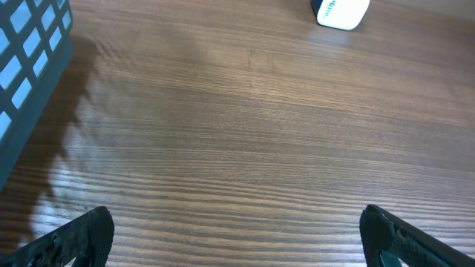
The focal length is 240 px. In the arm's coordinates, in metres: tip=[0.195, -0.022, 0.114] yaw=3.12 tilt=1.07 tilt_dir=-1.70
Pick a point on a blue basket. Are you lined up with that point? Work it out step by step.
Blue basket: pixel (35, 19)
Going straight down, the gripper lands at: (204, 260)
Offset right in the picture ≈ -0.159 m
Offset up in the picture ≈ 0.159 m
Picture right, in the arm's axes = (cos(yaw), sin(yaw)) = (cos(3.12), sin(3.12)) = (-1.000, 0.022)
Picture up, in the arm's axes = (-sin(yaw), cos(yaw)) = (-0.022, -1.000)
Move = offset right × picture right + offset up × picture up = -0.159 × (-1.000, 0.022) + 0.159 × (-0.022, -1.000) = (0.156, -0.162) m
New position = tip + move = (0.195, -0.022) + (0.156, -0.162) = (0.351, -0.184) m
Length of the move = √(0.156² + (-0.162)²) = 0.225 m
Lined up (within 0.02 m)? 0.225 ≥ 0.02, so no
